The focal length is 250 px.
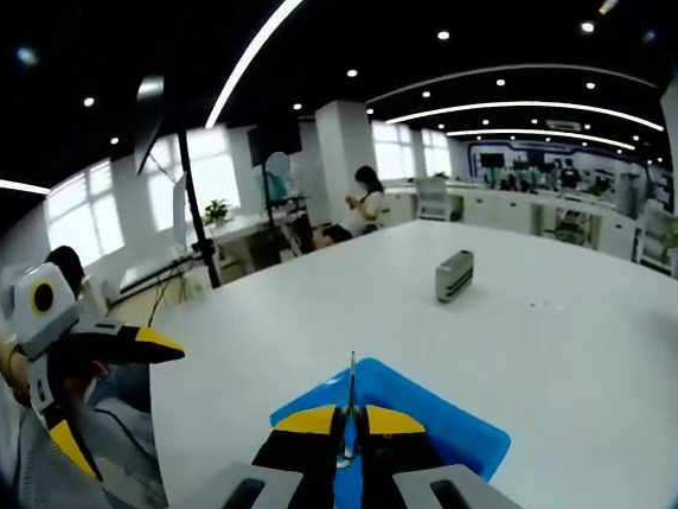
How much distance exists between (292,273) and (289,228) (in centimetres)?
175.2

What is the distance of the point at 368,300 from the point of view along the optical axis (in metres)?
0.471

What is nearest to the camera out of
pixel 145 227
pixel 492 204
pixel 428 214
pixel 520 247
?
pixel 520 247

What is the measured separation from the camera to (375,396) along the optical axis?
23.2 centimetres

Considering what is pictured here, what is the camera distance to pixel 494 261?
56.6 cm

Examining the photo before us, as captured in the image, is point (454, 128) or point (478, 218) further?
point (454, 128)

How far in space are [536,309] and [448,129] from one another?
6823 mm

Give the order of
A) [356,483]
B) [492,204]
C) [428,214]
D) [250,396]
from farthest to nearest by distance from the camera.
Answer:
1. [428,214]
2. [492,204]
3. [250,396]
4. [356,483]

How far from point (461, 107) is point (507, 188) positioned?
6.971 feet

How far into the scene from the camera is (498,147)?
203.73 inches

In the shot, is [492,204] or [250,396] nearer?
[250,396]

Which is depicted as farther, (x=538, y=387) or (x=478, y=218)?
(x=478, y=218)

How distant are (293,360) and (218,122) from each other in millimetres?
4703

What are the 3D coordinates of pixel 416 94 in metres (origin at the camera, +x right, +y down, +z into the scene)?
(1.368, -3.004, 3.784)

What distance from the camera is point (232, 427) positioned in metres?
0.215

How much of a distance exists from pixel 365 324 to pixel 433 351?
0.125 m

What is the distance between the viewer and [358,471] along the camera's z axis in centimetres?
15.5

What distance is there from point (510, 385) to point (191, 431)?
1.263 feet

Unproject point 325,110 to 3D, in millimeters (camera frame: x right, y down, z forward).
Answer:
(-255, -2529, 3880)

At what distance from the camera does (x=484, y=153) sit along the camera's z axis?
14.283 ft

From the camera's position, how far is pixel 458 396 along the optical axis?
0.719ft

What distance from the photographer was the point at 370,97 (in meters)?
3.801

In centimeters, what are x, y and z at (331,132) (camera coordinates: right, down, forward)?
(-14.4, -209.7, 392.9)
